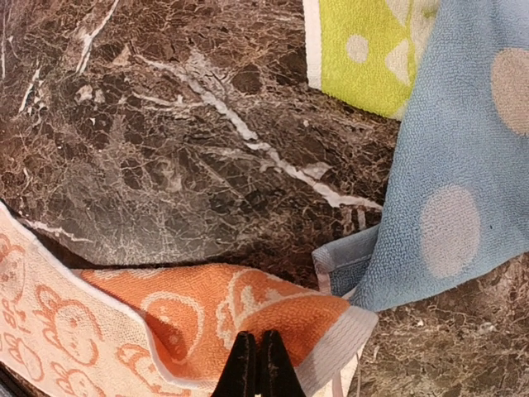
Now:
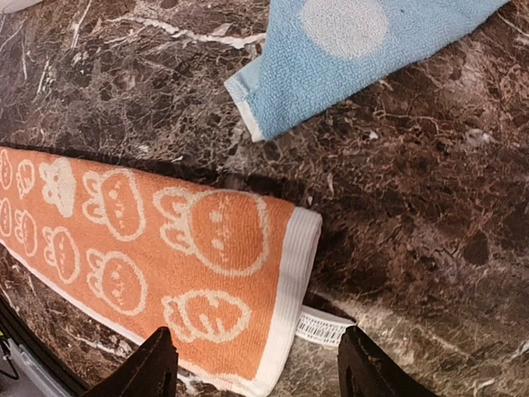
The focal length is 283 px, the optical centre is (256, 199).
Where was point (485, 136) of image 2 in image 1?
[491, 326]
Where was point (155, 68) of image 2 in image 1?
[216, 180]
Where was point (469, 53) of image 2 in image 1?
[512, 263]
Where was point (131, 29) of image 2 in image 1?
[180, 95]
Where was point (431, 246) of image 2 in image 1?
[426, 391]
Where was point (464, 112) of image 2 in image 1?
[487, 310]
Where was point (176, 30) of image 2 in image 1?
[253, 137]
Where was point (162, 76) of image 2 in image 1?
[225, 197]
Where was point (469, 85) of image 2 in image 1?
[500, 290]
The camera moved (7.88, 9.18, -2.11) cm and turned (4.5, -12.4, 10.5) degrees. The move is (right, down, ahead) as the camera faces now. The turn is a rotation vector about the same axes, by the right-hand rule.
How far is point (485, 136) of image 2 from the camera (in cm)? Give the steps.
Same point in image 1: (491, 326)
Lens distortion: too large to triangulate
Estimated depth ≈ 10.6 cm
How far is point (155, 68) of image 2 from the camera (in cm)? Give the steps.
Same point in image 1: (216, 180)
Lens distortion: too large to triangulate
Estimated depth ≈ 17.0 cm
